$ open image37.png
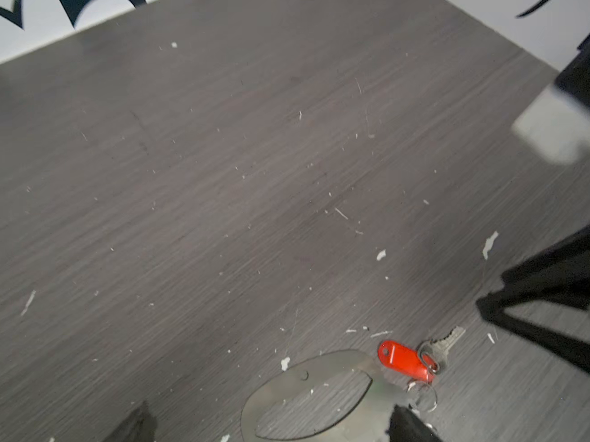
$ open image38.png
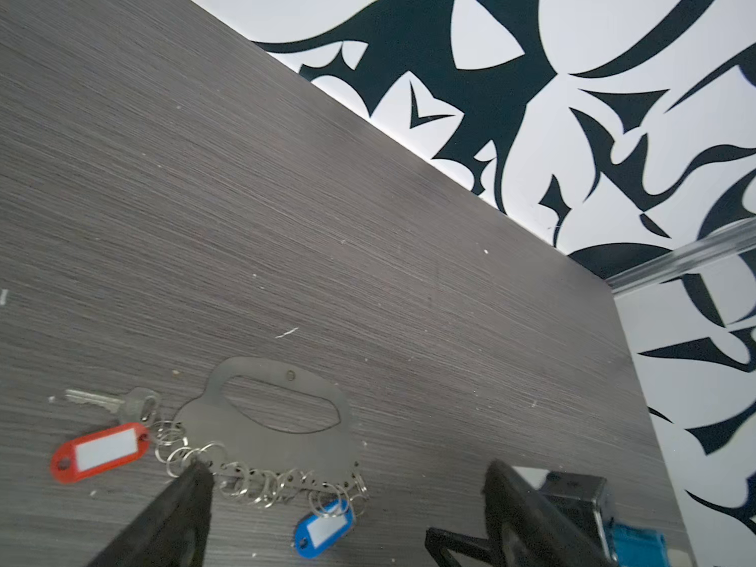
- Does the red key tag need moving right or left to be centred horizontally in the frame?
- Right
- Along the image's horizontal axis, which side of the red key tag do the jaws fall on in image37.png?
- Left
